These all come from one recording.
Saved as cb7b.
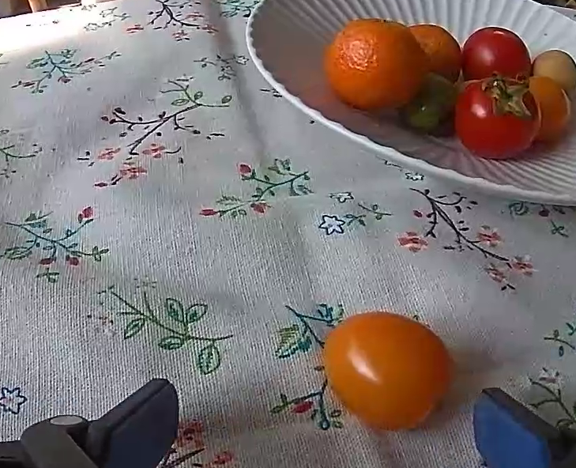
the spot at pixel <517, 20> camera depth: 31.5 cm
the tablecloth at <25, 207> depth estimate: 21.6 cm
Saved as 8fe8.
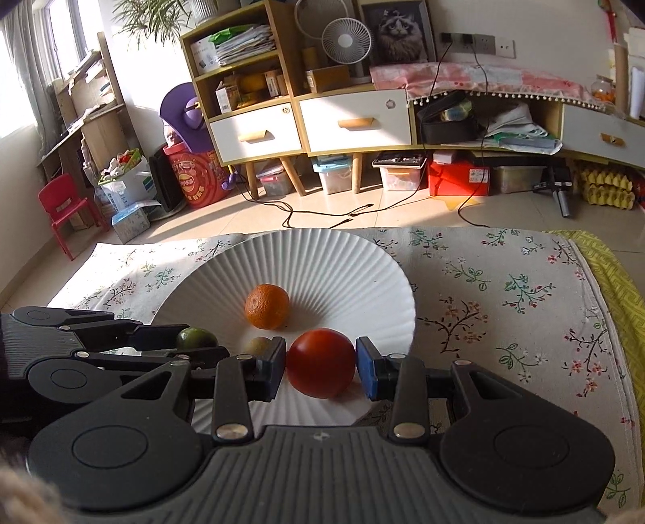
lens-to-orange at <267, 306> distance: 22.7 cm
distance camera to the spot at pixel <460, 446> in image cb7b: 15.7 cm
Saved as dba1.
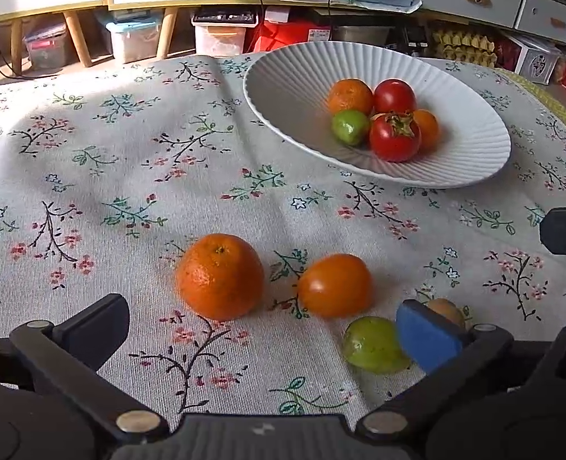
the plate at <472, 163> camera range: 27.4 cm
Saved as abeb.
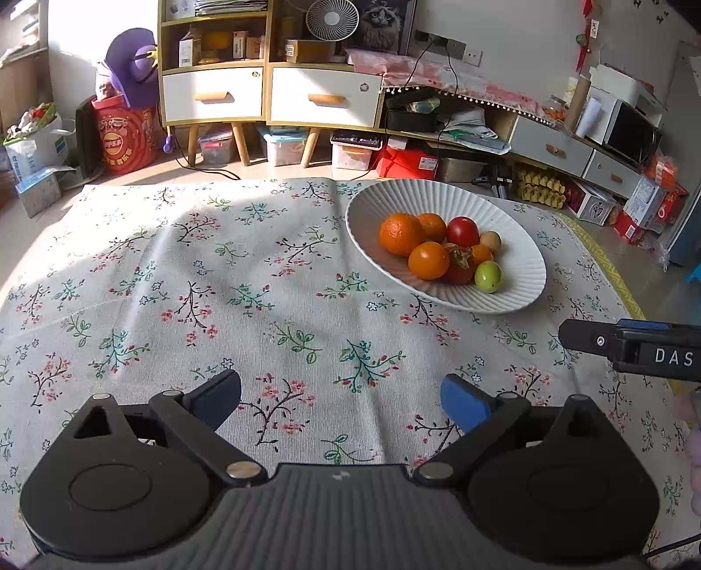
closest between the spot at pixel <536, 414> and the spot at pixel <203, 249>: the spot at pixel <536, 414>
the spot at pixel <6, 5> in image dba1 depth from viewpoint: 80.8 cm
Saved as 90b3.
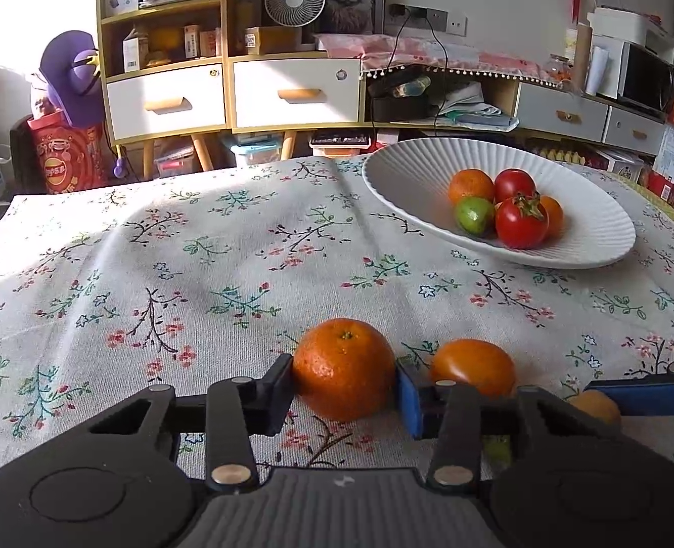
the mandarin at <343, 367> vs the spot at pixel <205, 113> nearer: the mandarin at <343, 367>
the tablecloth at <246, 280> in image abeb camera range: 28.5 cm
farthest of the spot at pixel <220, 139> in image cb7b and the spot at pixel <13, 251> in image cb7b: the spot at pixel <220, 139> in image cb7b
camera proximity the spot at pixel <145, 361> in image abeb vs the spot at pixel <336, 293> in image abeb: the spot at pixel <145, 361> in image abeb
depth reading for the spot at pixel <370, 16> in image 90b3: 108.5 cm
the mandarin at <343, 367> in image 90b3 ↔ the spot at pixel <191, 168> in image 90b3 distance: 113.9 cm
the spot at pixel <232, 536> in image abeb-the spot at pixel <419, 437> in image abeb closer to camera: the spot at pixel <232, 536> in image abeb
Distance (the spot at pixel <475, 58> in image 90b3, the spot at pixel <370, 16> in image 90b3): 39.4 cm
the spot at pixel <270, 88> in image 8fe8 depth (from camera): 101.3 cm
